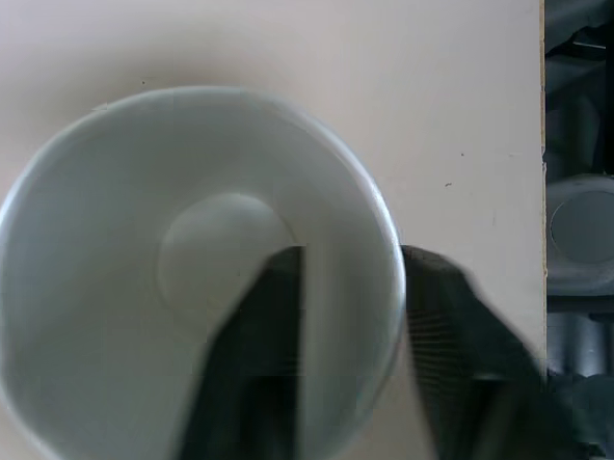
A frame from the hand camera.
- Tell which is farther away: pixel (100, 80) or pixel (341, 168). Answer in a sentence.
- Ranking pixel (100, 80) and pixel (341, 168) by depth, the farther comes out as pixel (100, 80).
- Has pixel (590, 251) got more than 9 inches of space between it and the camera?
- Yes
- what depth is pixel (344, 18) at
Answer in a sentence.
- From the viewpoint of this photo, pixel (344, 18) is 7.1 inches away.
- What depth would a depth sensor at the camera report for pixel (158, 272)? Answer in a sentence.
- The distance between the camera and pixel (158, 272) comes out to 5.6 inches.
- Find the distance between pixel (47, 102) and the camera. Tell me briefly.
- The photo places pixel (47, 102) at a depth of 6.7 inches.
